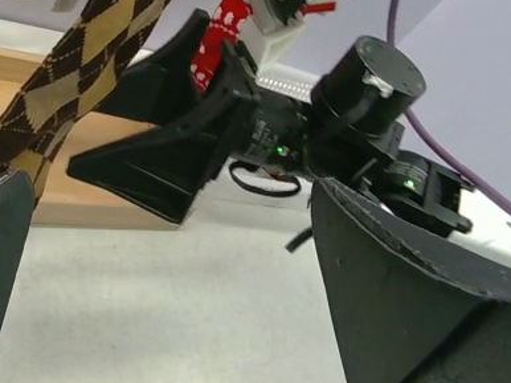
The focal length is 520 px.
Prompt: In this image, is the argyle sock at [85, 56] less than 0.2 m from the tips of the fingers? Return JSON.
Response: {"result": true}

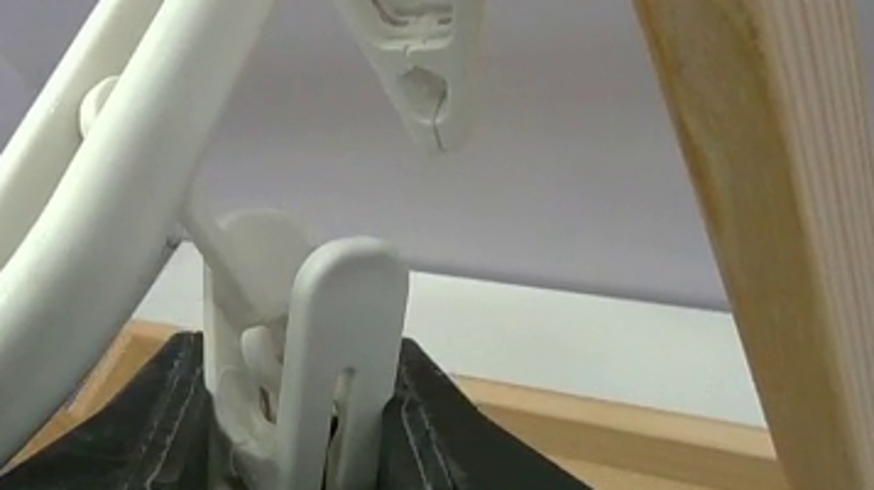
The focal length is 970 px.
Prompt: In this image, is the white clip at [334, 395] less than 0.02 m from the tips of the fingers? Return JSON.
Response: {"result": false}

